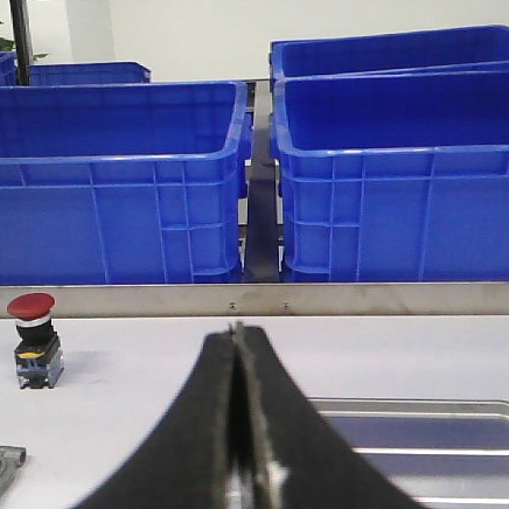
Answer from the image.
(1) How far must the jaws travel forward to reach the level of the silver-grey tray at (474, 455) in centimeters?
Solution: roughly 21.5 centimeters
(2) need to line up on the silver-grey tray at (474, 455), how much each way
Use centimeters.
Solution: 16.5 centimeters to the right and 22.0 centimeters down
